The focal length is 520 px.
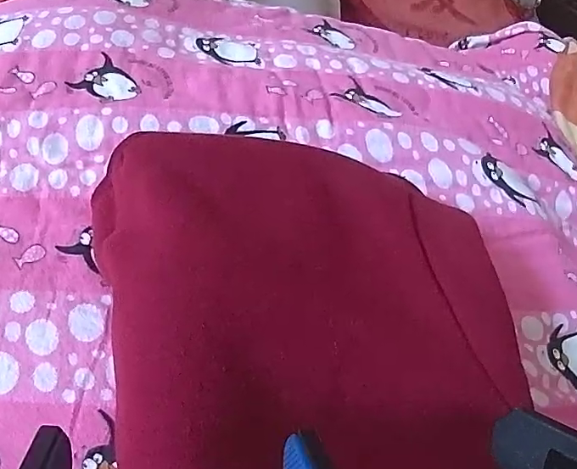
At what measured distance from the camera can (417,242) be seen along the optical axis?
23.0cm

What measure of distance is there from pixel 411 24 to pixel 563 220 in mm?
590

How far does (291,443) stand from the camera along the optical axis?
0.113m

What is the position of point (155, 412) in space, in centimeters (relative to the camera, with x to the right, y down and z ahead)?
(-4.1, 5.6, 15.4)

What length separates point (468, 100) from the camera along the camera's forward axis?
0.429 m

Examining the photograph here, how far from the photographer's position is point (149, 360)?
165 millimetres

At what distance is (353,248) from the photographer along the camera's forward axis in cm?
21.9

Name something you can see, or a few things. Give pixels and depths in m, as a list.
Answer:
- dark red garment (291, 313): 0.189 m

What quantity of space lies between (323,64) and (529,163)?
19.1 cm

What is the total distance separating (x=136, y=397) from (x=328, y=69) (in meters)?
0.329

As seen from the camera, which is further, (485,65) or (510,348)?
(485,65)

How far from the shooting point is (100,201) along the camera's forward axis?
10.05 inches

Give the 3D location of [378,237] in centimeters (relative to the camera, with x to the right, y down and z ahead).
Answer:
(3.9, 0.1, 22.7)

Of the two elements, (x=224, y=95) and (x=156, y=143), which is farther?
(x=224, y=95)

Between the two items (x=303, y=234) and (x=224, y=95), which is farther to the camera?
(x=224, y=95)

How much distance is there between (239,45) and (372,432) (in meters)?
0.351

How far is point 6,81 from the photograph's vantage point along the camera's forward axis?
33.3 centimetres

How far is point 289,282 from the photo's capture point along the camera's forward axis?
0.649ft
